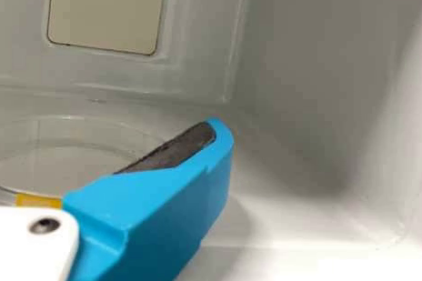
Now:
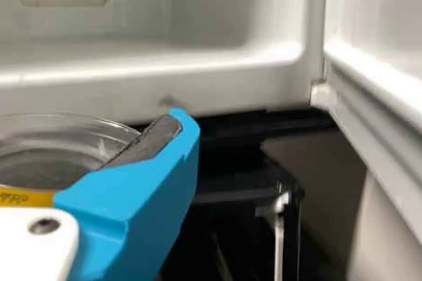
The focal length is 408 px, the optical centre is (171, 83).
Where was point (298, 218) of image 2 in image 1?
out of view
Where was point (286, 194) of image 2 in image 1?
out of view
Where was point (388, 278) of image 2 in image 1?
out of view
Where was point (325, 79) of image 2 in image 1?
out of view
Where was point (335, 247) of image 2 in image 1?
out of view
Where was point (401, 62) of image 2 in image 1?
out of view
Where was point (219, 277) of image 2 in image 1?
out of view
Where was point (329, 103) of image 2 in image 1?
out of view
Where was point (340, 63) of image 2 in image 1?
out of view
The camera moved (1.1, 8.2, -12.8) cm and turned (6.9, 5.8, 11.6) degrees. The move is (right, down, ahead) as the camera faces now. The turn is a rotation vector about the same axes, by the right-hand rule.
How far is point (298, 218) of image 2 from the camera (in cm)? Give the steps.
In image 1: out of view, so can't triangulate
Depth by eye ≈ 25.2 cm
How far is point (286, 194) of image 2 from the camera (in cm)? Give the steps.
In image 1: out of view, so can't triangulate
Depth by eye ≈ 24.7 cm
